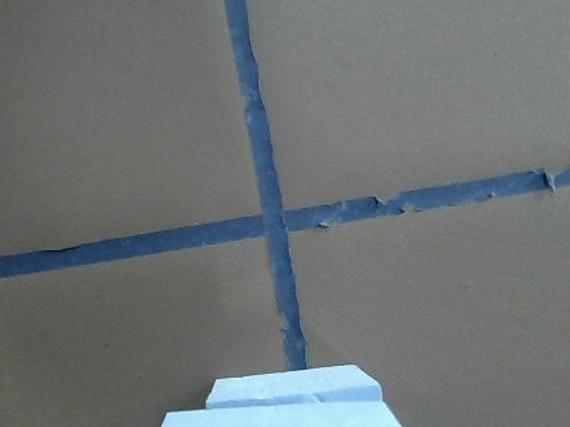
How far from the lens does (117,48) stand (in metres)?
0.284

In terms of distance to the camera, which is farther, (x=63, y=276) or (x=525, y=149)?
(x=525, y=149)

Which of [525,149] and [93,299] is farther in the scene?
[525,149]

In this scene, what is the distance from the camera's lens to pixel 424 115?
0.951ft

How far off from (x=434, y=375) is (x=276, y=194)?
0.105 m

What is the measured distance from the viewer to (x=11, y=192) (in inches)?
10.70

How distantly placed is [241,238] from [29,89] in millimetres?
119

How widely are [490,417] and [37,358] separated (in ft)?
0.652

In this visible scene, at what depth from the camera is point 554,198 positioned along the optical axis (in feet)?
0.949

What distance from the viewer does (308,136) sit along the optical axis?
0.934 ft

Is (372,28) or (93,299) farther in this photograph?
(372,28)

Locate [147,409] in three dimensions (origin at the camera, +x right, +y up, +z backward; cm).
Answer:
(-6.0, -8.5, -26.4)

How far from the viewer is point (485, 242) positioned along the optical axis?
0.284 metres

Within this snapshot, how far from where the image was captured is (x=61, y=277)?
0.881ft

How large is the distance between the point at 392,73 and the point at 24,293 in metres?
0.194

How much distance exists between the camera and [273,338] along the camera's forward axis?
27.2cm

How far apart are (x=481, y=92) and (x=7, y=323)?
0.781 feet

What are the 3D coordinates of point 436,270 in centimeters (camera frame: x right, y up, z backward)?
(6.7, -2.6, -28.1)

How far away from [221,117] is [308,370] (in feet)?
0.389

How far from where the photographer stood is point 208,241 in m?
0.275

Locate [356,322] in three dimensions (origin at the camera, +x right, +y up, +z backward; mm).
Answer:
(31, -48, -275)
